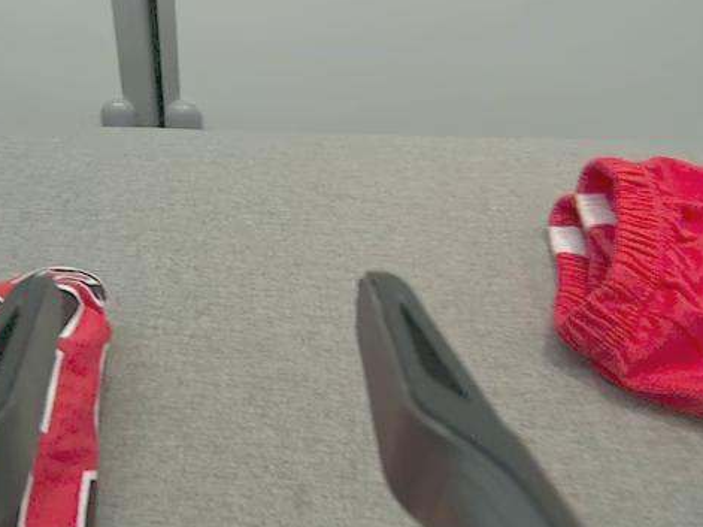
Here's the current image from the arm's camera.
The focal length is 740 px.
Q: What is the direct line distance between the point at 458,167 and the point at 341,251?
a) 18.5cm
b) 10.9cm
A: b
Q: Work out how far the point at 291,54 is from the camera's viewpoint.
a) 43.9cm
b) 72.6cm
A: b
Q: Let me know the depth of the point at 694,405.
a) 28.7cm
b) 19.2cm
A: a
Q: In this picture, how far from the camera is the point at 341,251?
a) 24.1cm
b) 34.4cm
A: b
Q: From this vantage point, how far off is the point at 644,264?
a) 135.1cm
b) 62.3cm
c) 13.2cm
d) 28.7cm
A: d
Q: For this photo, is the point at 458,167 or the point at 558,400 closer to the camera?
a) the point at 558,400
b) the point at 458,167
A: a
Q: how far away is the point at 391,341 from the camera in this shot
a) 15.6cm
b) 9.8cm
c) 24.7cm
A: b
